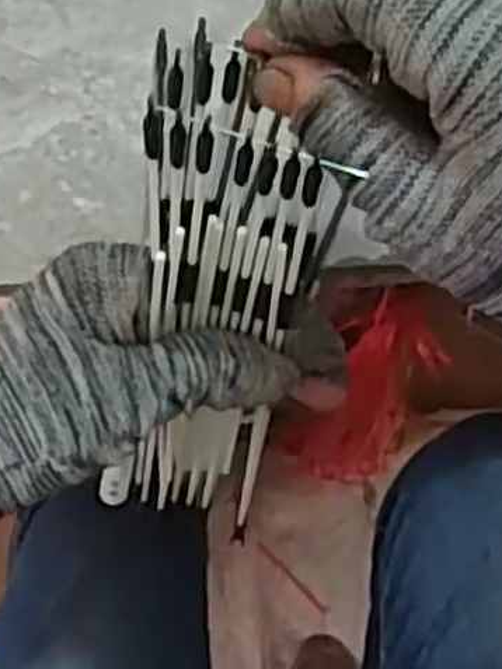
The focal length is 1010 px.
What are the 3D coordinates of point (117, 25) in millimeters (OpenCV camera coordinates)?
(-55, -127, 406)

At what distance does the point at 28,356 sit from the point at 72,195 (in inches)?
4.21

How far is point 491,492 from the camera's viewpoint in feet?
1.735

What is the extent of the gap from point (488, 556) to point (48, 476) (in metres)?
0.291

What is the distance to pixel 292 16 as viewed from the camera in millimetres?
244

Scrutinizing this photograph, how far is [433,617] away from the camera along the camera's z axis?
529mm

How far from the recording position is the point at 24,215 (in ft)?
1.256

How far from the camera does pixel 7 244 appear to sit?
14.89 inches

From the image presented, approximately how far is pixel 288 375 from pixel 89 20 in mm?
186

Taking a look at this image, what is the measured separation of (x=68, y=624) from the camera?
549mm

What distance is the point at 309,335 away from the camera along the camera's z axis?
1.027ft

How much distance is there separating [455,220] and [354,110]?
0.119 ft

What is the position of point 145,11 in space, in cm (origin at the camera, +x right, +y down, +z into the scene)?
(-4.4, -13.4, 40.9)

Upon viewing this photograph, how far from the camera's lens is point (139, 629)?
56.0 centimetres

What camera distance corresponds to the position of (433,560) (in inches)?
21.31

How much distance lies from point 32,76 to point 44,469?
0.176 m

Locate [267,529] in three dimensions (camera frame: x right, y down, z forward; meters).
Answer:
(0.017, 0.209, 1.118)

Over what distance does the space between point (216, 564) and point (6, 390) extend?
0.820 metres
